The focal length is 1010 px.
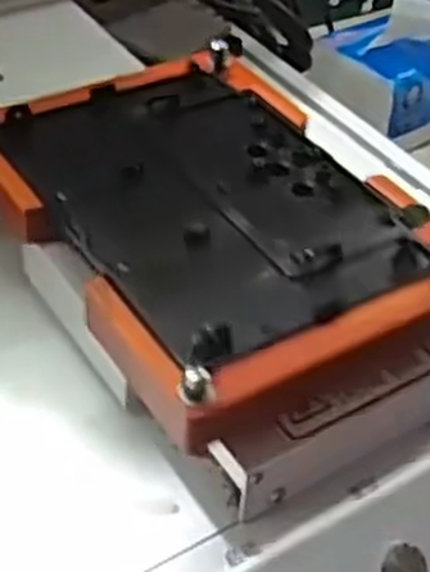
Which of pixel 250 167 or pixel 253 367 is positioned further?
pixel 250 167

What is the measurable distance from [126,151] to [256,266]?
0.318ft

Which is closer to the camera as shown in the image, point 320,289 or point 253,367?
point 253,367

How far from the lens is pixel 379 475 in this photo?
0.428 meters

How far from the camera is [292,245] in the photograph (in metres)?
0.431

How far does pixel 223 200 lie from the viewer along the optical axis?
1.476 ft

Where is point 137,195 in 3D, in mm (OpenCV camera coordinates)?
(-35, -41, 454)

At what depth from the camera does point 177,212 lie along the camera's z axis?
0.445 meters

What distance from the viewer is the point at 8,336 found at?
0.473m

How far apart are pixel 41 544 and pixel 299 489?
4.05 inches

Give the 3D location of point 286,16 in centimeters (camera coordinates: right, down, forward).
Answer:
(4.9, -18.5, 68.0)

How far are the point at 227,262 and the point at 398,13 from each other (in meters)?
0.438

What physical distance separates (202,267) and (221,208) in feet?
0.116

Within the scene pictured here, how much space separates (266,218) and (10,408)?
139 millimetres

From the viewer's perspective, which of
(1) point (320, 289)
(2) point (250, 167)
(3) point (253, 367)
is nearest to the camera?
(3) point (253, 367)

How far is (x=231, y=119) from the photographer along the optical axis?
500 mm

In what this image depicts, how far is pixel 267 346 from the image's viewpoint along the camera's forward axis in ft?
1.279

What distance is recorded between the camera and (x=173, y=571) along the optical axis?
387mm

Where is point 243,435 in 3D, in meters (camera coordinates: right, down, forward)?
(0.011, 0.057, 0.392)

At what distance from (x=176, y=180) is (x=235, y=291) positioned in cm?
7.1

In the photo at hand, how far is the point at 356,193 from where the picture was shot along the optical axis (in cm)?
46.6

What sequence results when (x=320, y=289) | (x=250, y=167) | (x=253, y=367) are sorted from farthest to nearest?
(x=250, y=167), (x=320, y=289), (x=253, y=367)

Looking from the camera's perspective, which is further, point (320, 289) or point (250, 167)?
point (250, 167)
